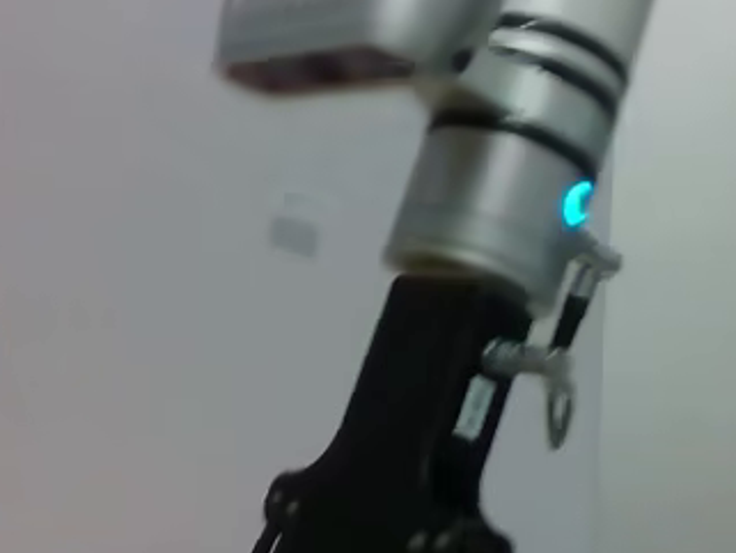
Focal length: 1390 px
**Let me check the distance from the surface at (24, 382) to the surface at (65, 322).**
About 4.7 centimetres.

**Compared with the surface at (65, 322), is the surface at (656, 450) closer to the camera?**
No.

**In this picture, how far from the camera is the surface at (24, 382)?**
About 90.8 centimetres.

